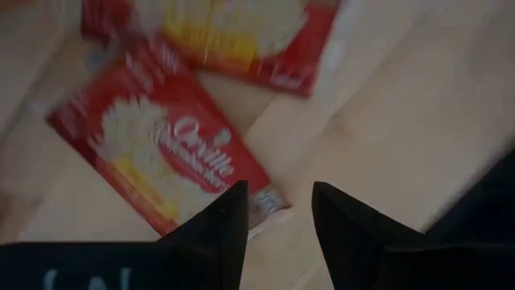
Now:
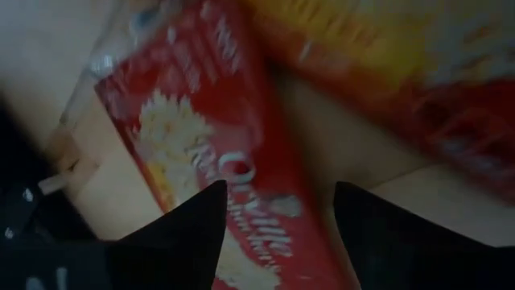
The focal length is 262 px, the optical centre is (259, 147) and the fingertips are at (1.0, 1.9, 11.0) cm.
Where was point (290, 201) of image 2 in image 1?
[223, 133]
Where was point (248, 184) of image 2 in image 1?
[196, 136]
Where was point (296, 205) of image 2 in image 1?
[227, 133]
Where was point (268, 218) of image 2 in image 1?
[214, 152]
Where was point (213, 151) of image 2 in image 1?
[169, 125]
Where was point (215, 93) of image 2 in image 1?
[165, 89]
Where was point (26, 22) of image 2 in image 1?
out of view
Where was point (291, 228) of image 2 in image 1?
[228, 150]
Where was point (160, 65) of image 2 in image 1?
[120, 83]
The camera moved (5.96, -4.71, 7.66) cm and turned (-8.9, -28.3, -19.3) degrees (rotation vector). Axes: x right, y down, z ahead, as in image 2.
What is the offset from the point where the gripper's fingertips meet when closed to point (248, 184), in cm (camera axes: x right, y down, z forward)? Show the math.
In image 1: (196, 136)
Lens distortion: small
With the camera's turn undone = (196, 136) rotated by (8.9, 28.3, 19.3) degrees = (341, 96)
Parallax in x = 341 - 248 = 93 px
Pixels from centre = 341 - 259 = 82 px
Depth = (focal length * move right - pixels from centre * move ahead) / parallax = (262 * 5.96 - 82 * 7.66) / 93 = (1561.52 - 628.12) / 93 = 933.4 / 93 = 10.0 cm
Right of the camera = (x - centre x) * depth / focal length = (248 - 259) * 10.0 / 262 = -0.4 cm
Down from the camera = (y - centre y) * depth / focal length = (184 - 147) * 10.0 / 262 = 1.4 cm
Offset = (right, down, depth) - fingertips = (-0.4, 1.4, 10.0) - (1.0, 1.9, 11.0) = (-1.4, -0.5, -1.0) cm
Between the fingers? yes
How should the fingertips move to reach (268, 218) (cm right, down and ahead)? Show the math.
In image 1: (214, 152)
Lens distortion: small
With the camera's turn undone = (214, 152) rotated by (8.9, 28.3, 19.3) degrees = (353, 117)
Parallax in y = 117 - 218 = -101 px
Pixels from centre = 117 - 147 = -30 px
Depth = (focal length * move down - pixels from centre * move ahead) / parallax = (262 * (-4.71) - (-30) * 7.66) / (-101) = (-1234.02 - (-229.8)) / (-101) = -1004.22 / (-101) = 9.9 cm
Right of the camera = (x - centre x) * depth / focal length = (268 - 259) * 9.9 / 262 = 0.3 cm
Down from the camera = (y - centre y) * depth / focal length = (218 - 147) * 9.9 / 262 = 2.7 cm
Offset = (right, down, depth) - fingertips = (0.3, 2.7, 9.9) - (1.0, 1.9, 11.0) = (-0.7, 0.8, -1.1) cm
Between the fingers? yes
